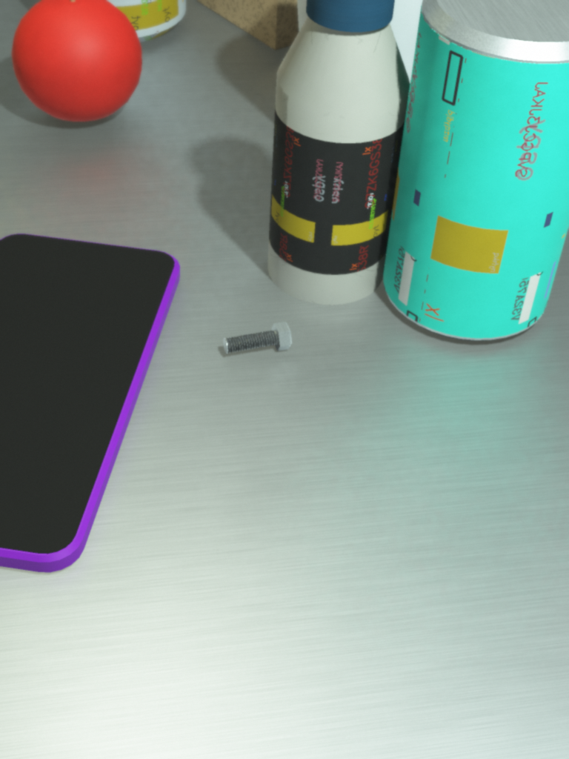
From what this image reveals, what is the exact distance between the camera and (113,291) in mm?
411

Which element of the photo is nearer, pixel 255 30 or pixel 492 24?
pixel 492 24

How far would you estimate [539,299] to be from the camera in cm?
40.7

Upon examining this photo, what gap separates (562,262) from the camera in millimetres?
453

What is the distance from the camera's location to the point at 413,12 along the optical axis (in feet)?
1.428

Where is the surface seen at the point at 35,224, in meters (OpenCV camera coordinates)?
(-0.106, -0.066, 0.455)

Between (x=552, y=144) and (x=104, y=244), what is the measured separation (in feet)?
0.597

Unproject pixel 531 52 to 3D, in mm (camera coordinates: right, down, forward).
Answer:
(76, -101, 329)

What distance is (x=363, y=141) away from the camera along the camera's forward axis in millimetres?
376

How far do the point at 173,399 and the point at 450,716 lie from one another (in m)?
0.148

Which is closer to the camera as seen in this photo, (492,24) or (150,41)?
(492,24)

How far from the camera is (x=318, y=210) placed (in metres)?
0.395

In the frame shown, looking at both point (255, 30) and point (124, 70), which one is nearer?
point (124, 70)

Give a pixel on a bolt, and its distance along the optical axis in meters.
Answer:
[261,339], 0.398 meters

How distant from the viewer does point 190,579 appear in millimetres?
325

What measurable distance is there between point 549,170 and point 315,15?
0.094 metres

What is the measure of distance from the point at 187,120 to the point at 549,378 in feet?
0.756

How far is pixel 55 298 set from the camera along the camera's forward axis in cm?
40.6
